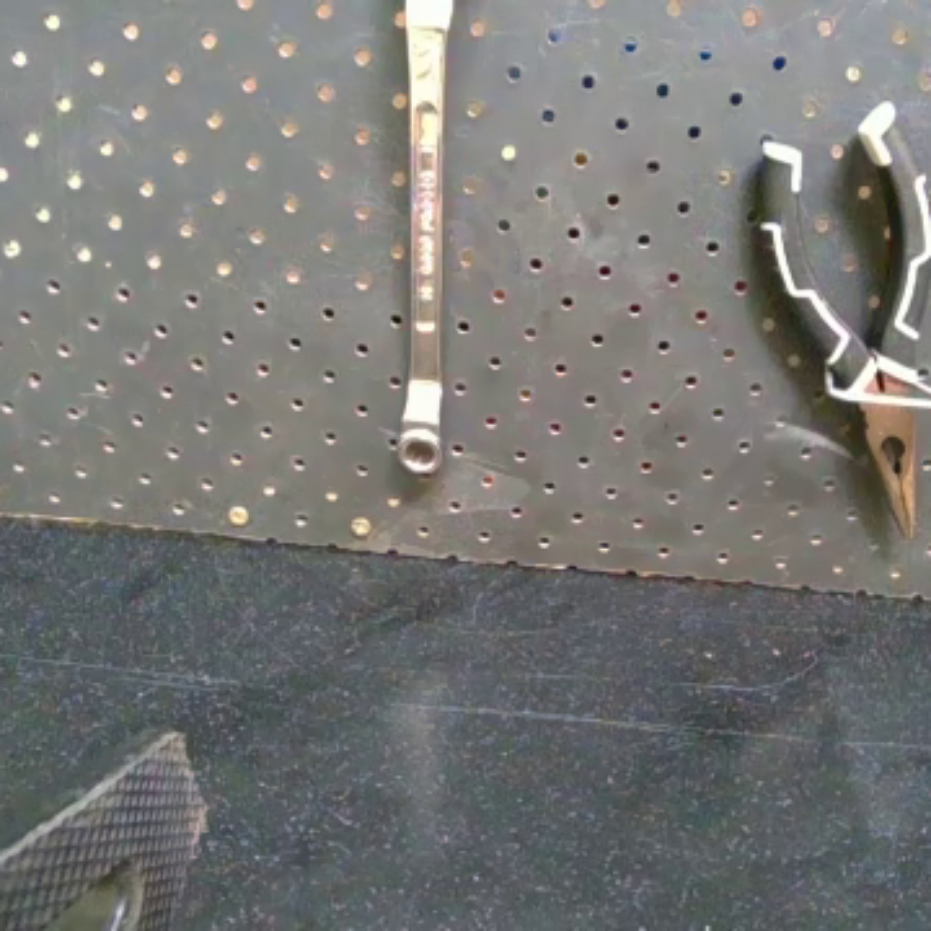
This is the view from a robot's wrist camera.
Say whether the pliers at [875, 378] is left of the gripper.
no
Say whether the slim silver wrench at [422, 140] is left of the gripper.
yes
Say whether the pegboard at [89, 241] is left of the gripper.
yes
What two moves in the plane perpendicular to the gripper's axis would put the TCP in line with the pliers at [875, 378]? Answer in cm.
right by 9.5 cm, down by 3.5 cm
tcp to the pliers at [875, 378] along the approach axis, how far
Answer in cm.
~22.9 cm
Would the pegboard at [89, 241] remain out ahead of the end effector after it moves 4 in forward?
yes
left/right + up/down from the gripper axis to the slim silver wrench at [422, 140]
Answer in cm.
left by 6.8 cm, up by 4.7 cm
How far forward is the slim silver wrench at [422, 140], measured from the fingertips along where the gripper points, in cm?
~22.9 cm
